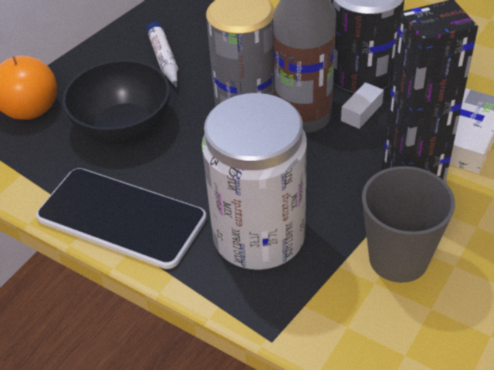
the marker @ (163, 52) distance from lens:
87.4 centimetres.
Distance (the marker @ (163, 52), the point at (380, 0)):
25.2 centimetres.
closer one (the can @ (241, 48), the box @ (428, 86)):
The box.
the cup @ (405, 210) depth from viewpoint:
67.9 centimetres.
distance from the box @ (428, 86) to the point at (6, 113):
43.9 centimetres.
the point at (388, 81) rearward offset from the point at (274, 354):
20.8 centimetres.
